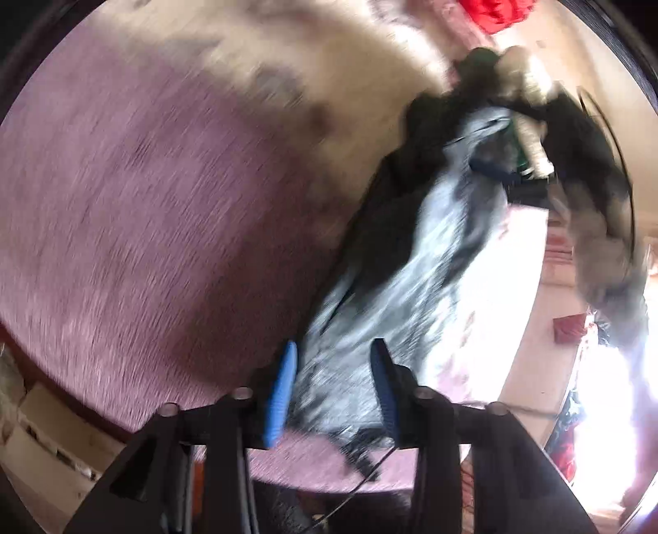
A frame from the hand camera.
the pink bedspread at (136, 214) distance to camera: 13.9 cm
